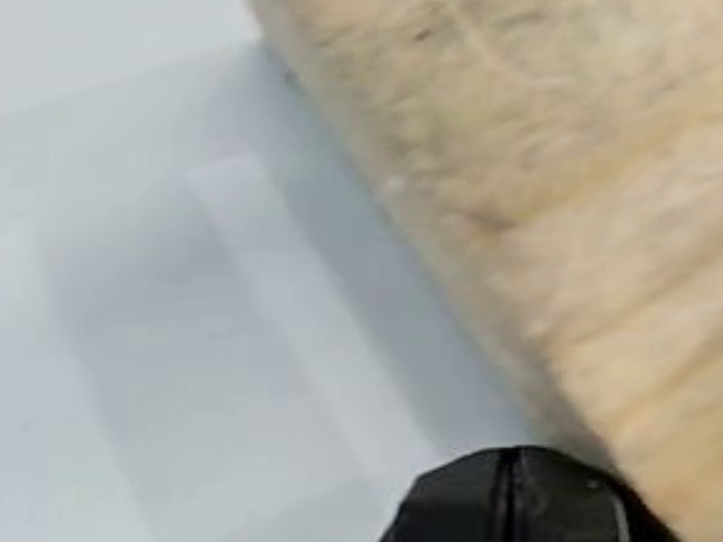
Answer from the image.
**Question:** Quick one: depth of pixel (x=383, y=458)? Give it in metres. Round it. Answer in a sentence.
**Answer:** From the viewpoint of this photo, pixel (x=383, y=458) is 0.11 m away.

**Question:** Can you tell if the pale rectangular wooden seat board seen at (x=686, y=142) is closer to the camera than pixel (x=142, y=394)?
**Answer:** Yes.

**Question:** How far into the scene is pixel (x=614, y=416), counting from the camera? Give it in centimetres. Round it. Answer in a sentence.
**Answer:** Relative to the camera, pixel (x=614, y=416) sits at a depth of 7 cm.

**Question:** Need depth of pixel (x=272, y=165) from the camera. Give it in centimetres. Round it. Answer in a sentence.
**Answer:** Seen from the camera, pixel (x=272, y=165) lies at a depth of 15 cm.

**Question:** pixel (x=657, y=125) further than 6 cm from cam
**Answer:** Yes.

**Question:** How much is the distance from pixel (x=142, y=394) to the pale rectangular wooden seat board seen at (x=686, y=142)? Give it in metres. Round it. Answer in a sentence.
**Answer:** The straight-line distance between pixel (x=142, y=394) and the pale rectangular wooden seat board seen at (x=686, y=142) is 0.09 m.

